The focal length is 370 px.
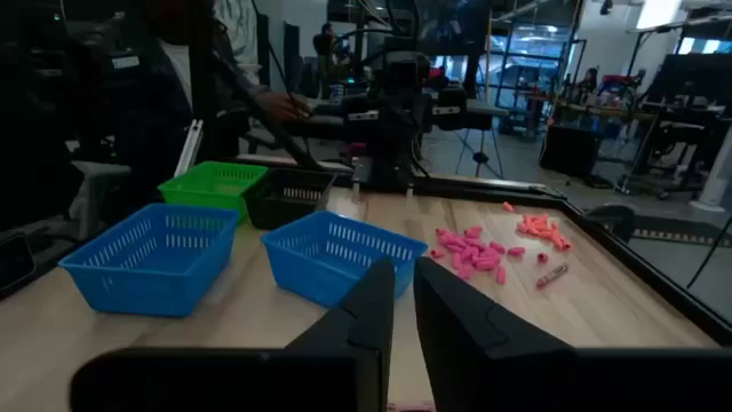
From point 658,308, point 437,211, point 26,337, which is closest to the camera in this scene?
point 26,337

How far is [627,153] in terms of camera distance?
4147mm

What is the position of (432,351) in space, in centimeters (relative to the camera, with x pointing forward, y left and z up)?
(8.6, -1.4, -3.3)

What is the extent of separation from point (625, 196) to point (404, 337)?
13.768 ft

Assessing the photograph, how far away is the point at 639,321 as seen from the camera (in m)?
0.41

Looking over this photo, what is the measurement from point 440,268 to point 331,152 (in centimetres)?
107.5

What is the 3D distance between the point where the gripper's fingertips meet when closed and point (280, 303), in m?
0.30

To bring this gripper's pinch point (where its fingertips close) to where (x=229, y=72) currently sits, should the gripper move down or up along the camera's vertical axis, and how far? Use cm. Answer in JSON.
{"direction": "up", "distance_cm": 27.0}

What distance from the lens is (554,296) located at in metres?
0.45

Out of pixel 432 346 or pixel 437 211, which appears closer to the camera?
pixel 432 346

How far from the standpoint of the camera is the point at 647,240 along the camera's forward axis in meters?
2.86

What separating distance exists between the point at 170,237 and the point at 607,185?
4319 mm

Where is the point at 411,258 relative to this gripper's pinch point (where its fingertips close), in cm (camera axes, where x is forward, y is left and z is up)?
(31.3, -3.6, -3.8)

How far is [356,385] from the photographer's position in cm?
3.7

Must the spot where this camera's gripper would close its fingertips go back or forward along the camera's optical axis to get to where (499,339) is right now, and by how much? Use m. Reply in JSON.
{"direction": "back", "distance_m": 0.048}

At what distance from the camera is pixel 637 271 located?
1.701 ft

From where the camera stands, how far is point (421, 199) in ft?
2.39

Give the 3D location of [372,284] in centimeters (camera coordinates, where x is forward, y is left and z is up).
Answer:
(8.5, 0.0, -1.7)

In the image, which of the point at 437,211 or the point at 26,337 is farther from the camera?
the point at 437,211

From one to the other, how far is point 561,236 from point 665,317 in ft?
0.64

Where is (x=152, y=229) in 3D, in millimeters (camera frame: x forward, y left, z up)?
(447, 263, -26)

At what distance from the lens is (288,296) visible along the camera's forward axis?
0.40 metres

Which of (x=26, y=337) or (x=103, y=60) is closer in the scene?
(x=26, y=337)

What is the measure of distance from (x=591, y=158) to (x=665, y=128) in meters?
0.68

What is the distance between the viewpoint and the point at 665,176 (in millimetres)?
3764

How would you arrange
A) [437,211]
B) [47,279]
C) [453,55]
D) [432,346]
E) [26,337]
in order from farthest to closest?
[453,55] → [437,211] → [47,279] → [26,337] → [432,346]

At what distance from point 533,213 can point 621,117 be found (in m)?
4.02
